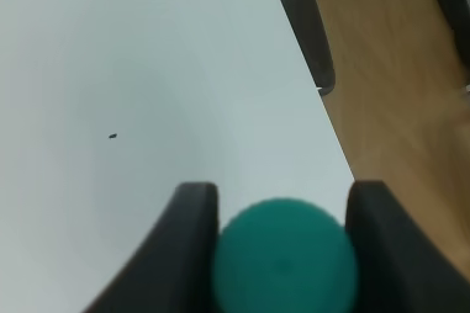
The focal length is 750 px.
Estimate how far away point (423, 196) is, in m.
3.04
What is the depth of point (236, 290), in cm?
10.0
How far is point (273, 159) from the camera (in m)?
0.65
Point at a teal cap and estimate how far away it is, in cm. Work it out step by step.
Pixel: (285, 268)
Endpoints: (212, 271), (357, 271)
Apparent size = 357 − 212 = 145 px
Actual size ≈ 2.0 cm
Depth = focal length × actual size ÷ apparent size = 750 × 2.0 ÷ 145 = 10.3 cm
